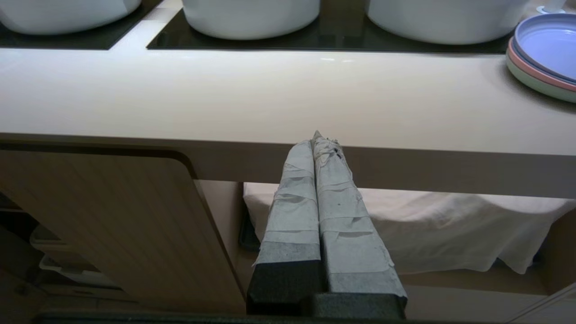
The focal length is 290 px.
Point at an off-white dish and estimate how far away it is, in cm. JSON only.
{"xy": [228, 19], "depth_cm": 56.4}
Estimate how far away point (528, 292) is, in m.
0.743
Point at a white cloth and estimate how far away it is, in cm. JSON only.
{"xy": [444, 231], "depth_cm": 66.2}
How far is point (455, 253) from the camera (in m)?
0.713
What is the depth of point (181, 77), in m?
0.513
